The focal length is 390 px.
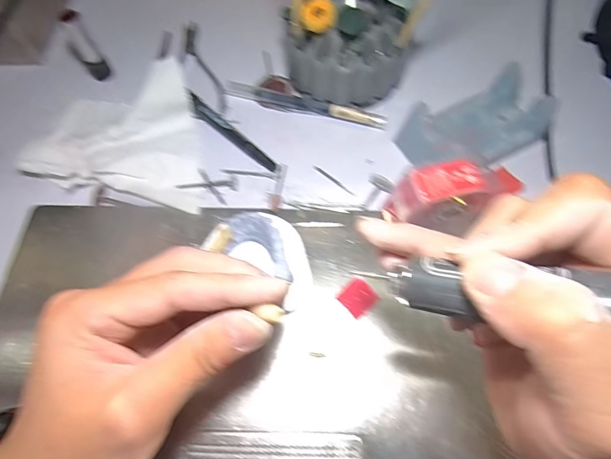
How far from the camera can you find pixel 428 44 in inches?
14.44

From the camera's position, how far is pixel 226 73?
0.522m

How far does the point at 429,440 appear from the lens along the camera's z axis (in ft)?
0.738

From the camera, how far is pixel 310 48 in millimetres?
298

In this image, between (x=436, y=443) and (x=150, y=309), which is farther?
(x=436, y=443)

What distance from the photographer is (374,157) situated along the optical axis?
315 millimetres

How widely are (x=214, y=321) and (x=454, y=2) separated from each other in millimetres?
369

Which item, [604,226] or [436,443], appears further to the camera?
[436,443]

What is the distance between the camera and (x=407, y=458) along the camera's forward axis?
0.222 m

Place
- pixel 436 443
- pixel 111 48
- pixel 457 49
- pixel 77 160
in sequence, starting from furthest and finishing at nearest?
pixel 111 48 → pixel 457 49 → pixel 77 160 → pixel 436 443

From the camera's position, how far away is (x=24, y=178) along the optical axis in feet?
1.032

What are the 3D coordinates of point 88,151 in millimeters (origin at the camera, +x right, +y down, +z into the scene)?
(-174, -63, 311)

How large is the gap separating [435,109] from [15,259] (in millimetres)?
345

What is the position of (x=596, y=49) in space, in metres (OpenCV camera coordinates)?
(0.268, -0.166, 0.356)

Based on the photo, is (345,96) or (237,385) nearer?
(237,385)

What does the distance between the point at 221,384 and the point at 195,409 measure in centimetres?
2.0

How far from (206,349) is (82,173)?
0.214 meters

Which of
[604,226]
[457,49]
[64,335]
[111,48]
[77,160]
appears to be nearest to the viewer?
[604,226]

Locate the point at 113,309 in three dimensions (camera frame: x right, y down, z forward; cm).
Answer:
(-7.8, 3.3, 15.8)

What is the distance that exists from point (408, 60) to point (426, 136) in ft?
0.388

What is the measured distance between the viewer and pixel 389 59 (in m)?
0.297

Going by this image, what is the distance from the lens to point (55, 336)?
6.17 inches

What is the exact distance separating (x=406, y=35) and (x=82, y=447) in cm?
31.6
